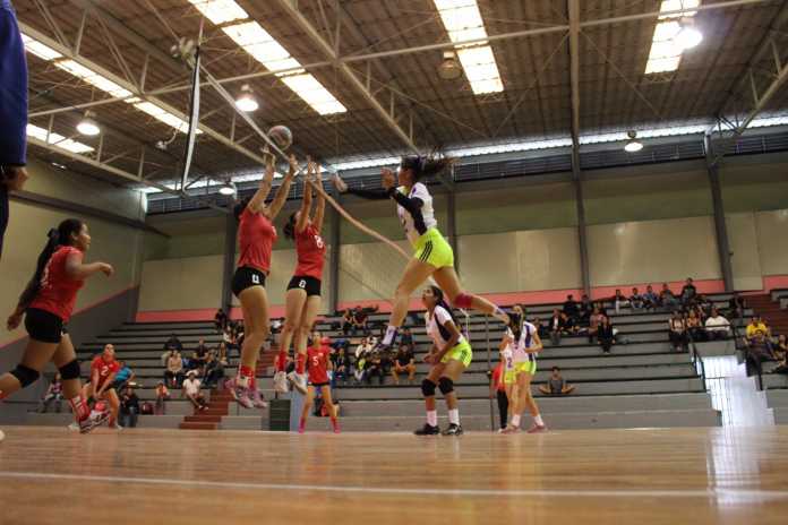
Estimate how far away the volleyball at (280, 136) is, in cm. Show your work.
Endpoints: (271, 127), (290, 146)
Real size ~ 27.9 cm
Size in the image = sqrt((290 - 271)**2 + (146 - 127)**2) = 27 px
Focal length ~ 600 px
Distance = focal length * real size / size in the image = 600 * 27.9 / 27 = 620.0 cm
